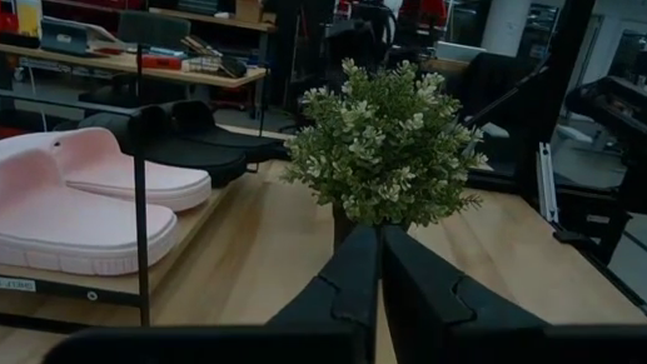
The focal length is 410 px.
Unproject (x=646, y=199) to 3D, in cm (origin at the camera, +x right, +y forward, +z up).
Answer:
(64.2, 76.9, -3.5)

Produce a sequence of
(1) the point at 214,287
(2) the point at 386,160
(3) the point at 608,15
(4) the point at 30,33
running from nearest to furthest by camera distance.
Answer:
(2) the point at 386,160 < (1) the point at 214,287 < (4) the point at 30,33 < (3) the point at 608,15

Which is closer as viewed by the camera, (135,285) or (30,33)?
(135,285)

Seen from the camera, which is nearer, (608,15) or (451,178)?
(451,178)

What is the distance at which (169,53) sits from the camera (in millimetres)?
2440

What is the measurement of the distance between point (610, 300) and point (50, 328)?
0.568 meters

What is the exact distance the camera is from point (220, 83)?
1.928 meters

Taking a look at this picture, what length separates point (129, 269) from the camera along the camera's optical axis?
12.16 inches

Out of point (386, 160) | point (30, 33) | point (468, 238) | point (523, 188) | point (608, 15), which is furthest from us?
point (608, 15)

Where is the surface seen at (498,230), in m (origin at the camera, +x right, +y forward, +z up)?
(0.268, 0.607, -0.075)

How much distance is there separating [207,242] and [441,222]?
342 millimetres

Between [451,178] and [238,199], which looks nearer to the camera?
[451,178]

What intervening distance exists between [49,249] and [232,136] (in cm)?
33.7

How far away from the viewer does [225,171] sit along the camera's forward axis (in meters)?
0.491

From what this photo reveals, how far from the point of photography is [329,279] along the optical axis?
7.4 centimetres

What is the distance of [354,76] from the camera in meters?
0.404

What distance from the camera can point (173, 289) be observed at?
0.381 meters

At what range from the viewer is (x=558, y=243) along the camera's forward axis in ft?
1.949

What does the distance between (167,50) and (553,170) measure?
2.345 metres

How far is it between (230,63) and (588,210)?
5.844ft

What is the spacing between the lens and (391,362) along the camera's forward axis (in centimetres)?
33.2

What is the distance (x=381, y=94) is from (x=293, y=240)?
0.213 meters

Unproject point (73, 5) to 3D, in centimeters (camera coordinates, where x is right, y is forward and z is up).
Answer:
(-252.5, 414.7, 178.4)
